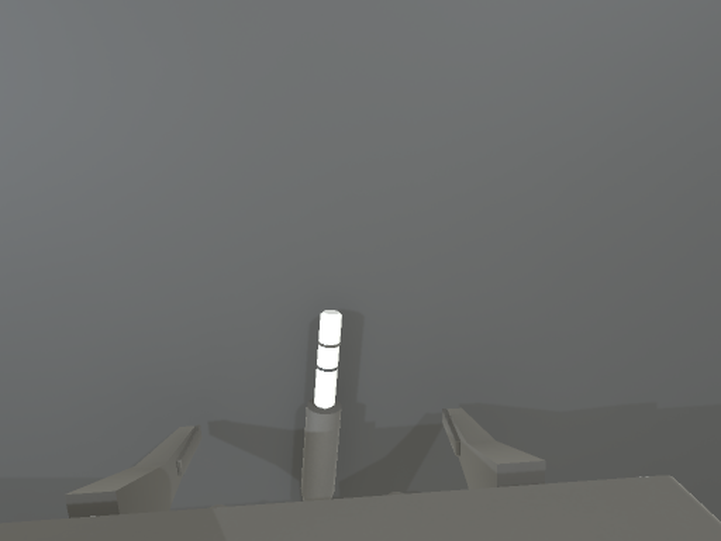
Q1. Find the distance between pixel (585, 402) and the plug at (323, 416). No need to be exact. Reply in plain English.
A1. Roughly 9 cm.

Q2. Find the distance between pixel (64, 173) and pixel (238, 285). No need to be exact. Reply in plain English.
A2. Roughly 6 cm.

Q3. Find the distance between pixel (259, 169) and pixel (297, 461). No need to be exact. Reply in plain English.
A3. Roughly 9 cm.

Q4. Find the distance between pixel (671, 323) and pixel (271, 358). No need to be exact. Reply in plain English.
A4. Roughly 13 cm.

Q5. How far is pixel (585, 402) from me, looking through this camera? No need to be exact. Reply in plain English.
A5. Somewhere near 16 cm.

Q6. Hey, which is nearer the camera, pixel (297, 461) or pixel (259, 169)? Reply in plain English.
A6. I'd say pixel (259, 169).

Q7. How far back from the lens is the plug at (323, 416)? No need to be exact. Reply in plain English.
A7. The plug at (323, 416) sits about 14 cm away.

